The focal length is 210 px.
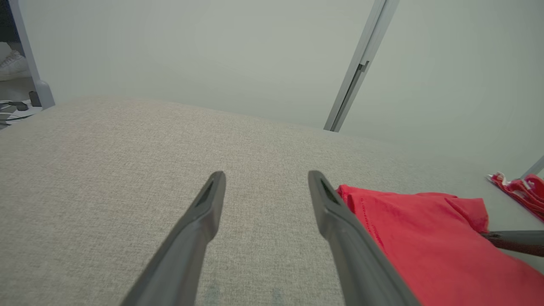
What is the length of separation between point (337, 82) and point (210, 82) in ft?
1.375

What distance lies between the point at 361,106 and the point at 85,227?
2.601 ft

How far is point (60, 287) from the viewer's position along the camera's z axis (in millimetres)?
129

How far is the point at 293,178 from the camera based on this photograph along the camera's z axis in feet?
0.883

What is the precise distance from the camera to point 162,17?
22.15 inches

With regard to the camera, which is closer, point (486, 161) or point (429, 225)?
point (429, 225)

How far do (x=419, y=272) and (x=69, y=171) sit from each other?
0.344 m

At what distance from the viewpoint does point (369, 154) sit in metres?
0.389

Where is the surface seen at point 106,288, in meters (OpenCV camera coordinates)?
(-0.114, 0.086, 0.136)

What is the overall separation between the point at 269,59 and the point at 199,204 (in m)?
0.654

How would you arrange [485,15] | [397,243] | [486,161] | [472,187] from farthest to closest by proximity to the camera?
1. [486,161]
2. [485,15]
3. [472,187]
4. [397,243]

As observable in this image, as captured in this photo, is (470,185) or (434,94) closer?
(470,185)

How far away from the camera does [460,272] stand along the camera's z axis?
170mm

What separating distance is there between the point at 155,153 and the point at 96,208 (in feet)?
0.308

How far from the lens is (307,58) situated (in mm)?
646

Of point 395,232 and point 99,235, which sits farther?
point 395,232

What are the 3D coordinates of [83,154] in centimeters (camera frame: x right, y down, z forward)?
(-21.7, -0.9, 23.1)

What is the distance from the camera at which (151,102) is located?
1.323ft

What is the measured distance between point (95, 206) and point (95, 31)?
0.669 metres

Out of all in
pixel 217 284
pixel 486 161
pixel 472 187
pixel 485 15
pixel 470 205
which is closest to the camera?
pixel 217 284

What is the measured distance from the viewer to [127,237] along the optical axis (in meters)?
0.165

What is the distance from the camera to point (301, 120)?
0.762 meters

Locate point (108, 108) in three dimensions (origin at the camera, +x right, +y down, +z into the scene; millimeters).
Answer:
(-280, -93, 345)
